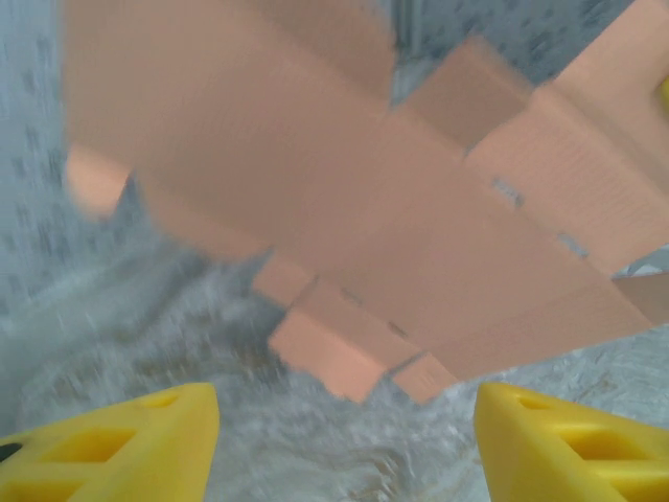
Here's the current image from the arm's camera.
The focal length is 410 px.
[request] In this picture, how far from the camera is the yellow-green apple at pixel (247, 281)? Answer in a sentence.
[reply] I can't tell, because I don't see any yellow-green apple.
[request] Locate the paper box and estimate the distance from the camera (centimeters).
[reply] (366, 188), 21.8 centimetres
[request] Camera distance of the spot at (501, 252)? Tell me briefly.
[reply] The spot at (501, 252) is at a depth of 21.7 centimetres.
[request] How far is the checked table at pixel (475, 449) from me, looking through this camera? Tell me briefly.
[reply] This photo doesn't show any checked table.
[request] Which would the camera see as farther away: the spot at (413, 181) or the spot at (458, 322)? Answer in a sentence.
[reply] In terms of distance to the camera, between the spot at (413, 181) and the spot at (458, 322) the larger belongs to the spot at (458, 322).
